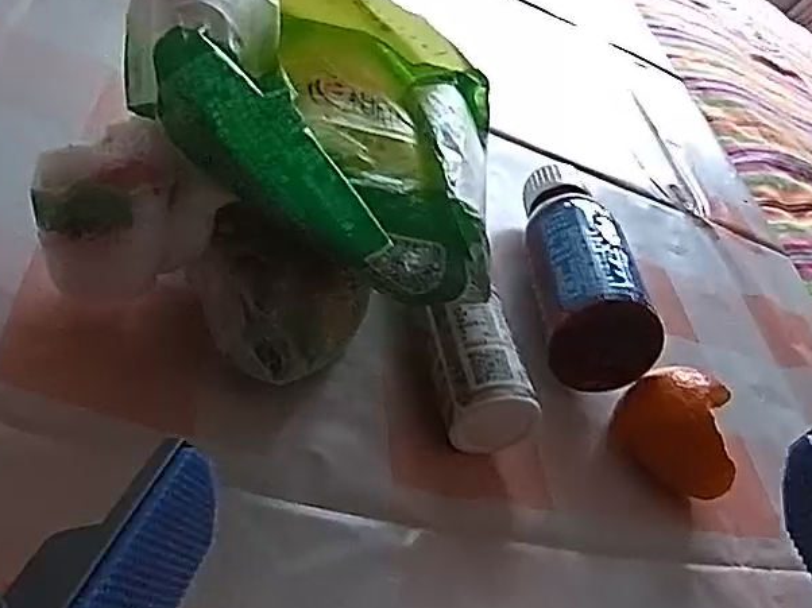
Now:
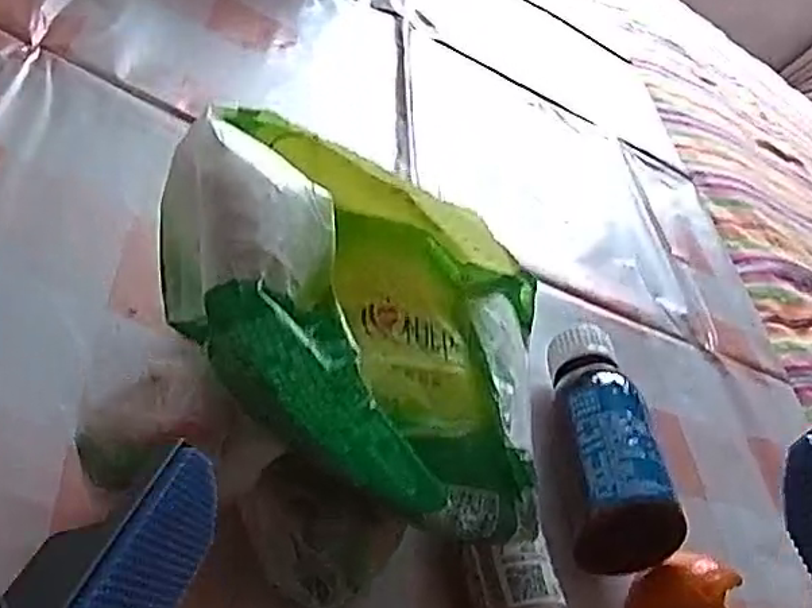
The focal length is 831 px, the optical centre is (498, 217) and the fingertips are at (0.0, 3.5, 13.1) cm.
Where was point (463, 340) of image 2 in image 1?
[410, 116]
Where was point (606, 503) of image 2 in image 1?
[575, 302]
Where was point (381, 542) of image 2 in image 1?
[335, 313]
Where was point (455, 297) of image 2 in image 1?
[403, 87]
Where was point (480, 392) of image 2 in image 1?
[427, 158]
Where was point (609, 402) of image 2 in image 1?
[580, 219]
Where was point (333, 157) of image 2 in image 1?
out of view
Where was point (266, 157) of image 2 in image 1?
out of view
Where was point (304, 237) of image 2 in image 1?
[248, 3]
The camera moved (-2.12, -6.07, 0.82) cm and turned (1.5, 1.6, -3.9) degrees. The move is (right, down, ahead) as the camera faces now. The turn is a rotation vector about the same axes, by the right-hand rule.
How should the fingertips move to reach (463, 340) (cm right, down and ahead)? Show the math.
In image 1: (410, 116)
Lens distortion: small
Corrected for the turn = (410, 116) rotated by (-1.5, -1.6, 3.9) degrees = (393, 131)
Disparity in y = 131 - 340 = -209 px
Pixels from centre = 131 - 217 = -86 px
Depth = (focal length * move down - pixels from centre * move ahead) / disparity = (831 * (-6.07) - (-86) * 0.82) / (-209) = (-5044.17 - (-70.52)) / (-209) = -4973.65 / (-209) = 23.8 cm
Right of the camera = (x - centre x) * depth / focal length = (463 - 498) * 23.8 / 831 = -1.0 cm
Down from the camera = (y - centre y) * depth / focal length = (340 - 217) * 23.8 / 831 = 3.5 cm
Offset = (right, down, depth) - fingertips = (-1.0, 3.5, 23.8) - (0.0, 3.5, 13.1) = (-1.0, 0.0, 10.7) cm
Between the fingers? no
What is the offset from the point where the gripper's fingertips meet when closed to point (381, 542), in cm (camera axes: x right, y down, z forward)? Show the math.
In image 1: (335, 313)
Lens distortion: too large to triangulate
Depth ~ 21.3 cm
Right of the camera ~ -3.2 cm
Down from the camera ~ 8.9 cm
Offset = (right, down, depth) - fingertips = (-3.2, 8.9, 21.3) - (0.0, 3.5, 13.1) = (-3.2, 5.4, 8.2) cm
Between the fingers? no
